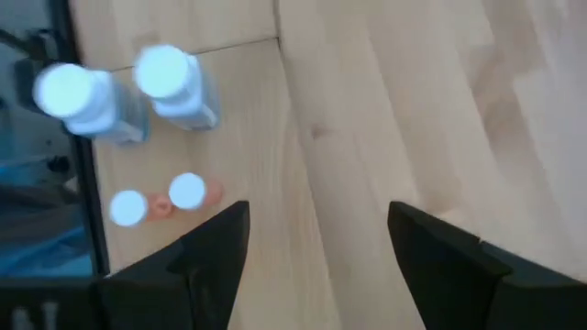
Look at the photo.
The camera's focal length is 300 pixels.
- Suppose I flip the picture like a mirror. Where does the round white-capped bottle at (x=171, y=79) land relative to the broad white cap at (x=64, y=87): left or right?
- left
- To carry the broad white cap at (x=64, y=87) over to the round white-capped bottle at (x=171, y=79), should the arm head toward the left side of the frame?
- no
